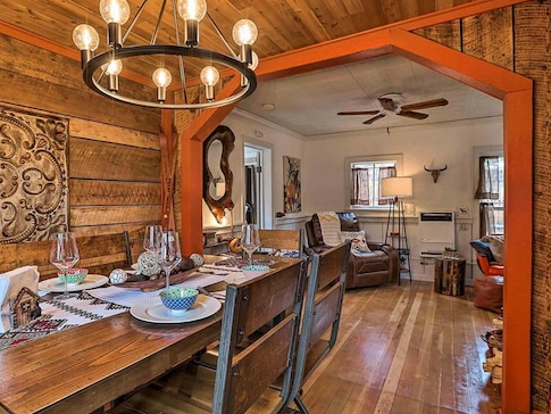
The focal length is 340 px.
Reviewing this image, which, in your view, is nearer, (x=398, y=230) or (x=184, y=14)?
(x=184, y=14)

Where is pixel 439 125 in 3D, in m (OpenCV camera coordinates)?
(2.32, -1.17, 5.19)

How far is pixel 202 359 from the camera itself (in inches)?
60.2

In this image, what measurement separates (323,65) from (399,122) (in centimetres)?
303

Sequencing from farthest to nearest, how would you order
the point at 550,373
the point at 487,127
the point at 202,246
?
the point at 487,127, the point at 202,246, the point at 550,373

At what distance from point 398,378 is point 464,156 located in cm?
374

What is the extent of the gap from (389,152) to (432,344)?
324 cm

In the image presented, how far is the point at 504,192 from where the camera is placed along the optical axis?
198cm

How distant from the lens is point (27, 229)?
2.07m

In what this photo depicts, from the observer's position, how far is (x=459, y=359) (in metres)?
2.69

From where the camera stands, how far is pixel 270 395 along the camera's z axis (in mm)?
1240

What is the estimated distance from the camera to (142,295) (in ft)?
4.54

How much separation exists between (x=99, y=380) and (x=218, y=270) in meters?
1.06

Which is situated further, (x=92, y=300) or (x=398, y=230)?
(x=398, y=230)

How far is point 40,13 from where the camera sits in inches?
73.1

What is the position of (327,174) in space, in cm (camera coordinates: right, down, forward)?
(86, -55, 596)

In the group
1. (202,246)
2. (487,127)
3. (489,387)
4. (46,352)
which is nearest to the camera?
(46,352)

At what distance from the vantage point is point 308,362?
1.52 metres

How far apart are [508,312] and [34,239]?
2841mm

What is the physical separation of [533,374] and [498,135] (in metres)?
3.80

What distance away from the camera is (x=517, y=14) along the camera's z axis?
6.45ft

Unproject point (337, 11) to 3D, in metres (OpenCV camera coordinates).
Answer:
(0.35, -1.13, 2.03)

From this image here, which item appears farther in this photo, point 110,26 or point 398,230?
point 398,230
